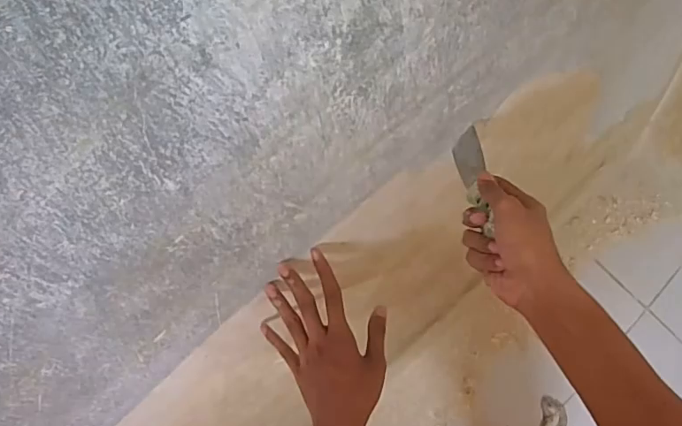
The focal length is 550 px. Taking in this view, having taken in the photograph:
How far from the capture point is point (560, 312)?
1.339 ft

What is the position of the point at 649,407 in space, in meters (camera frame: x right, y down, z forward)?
(0.246, 0.158, 0.369)

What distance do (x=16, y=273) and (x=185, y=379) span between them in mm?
324

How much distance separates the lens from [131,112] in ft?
0.877

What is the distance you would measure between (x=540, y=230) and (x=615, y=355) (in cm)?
12.4

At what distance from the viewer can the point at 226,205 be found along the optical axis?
38.9cm

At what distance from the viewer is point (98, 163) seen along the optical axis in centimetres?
27.5

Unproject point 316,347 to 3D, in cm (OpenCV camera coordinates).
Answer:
(-2.6, 13.5, 54.0)

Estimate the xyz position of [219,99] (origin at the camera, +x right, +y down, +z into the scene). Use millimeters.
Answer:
(-71, -65, 305)

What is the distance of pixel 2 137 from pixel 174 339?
304 mm

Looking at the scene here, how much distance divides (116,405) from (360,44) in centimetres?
41.7

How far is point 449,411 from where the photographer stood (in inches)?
57.50

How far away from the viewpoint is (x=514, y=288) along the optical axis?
0.431 metres

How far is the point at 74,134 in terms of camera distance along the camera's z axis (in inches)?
9.87

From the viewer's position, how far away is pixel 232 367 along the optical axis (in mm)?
648

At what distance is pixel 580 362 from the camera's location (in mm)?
401
